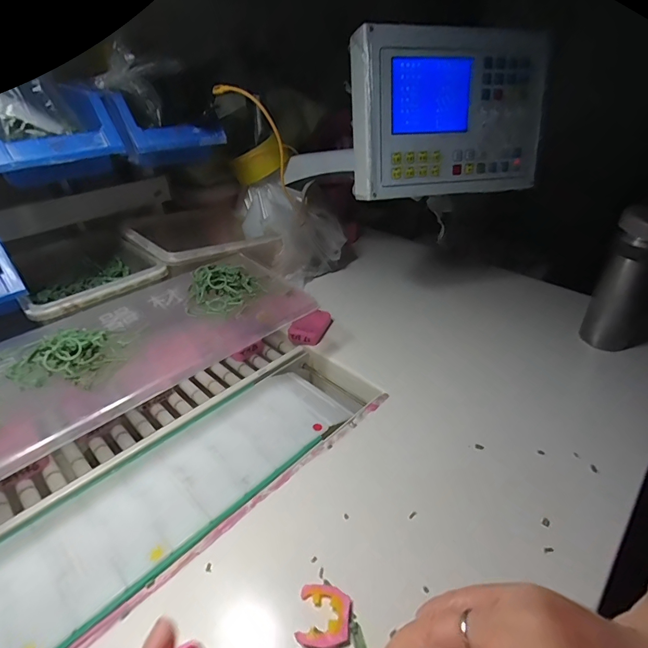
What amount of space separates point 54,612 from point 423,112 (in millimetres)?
605

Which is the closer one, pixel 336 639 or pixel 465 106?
pixel 336 639

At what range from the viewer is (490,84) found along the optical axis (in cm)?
51.2

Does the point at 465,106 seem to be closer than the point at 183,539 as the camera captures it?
No

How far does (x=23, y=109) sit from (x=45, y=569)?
425 millimetres

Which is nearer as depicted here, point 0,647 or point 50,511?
point 0,647

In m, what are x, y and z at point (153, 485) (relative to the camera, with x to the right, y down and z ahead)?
(-0.164, 0.155, 0.387)

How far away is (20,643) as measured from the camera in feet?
0.94

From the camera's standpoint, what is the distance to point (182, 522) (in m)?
0.36

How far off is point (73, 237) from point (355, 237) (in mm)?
561

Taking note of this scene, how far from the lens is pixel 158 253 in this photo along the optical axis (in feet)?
1.75

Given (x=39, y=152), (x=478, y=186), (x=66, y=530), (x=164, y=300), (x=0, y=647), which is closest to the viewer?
(x=0, y=647)

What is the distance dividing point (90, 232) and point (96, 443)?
0.36m

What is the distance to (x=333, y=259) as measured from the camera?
756 mm

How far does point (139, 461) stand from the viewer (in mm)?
407

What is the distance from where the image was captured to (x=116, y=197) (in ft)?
2.10

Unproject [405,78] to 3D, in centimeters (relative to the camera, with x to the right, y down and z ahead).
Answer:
(9.5, -28.7, 47.2)

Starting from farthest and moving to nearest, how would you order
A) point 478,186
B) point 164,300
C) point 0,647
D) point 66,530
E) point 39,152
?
point 478,186
point 164,300
point 39,152
point 66,530
point 0,647

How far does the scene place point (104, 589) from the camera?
0.32 metres

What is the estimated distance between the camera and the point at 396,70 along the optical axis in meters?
0.47

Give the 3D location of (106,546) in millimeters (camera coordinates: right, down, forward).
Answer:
(-184, 188, 340)

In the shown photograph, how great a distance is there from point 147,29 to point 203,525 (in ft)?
2.93

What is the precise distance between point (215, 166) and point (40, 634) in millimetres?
596
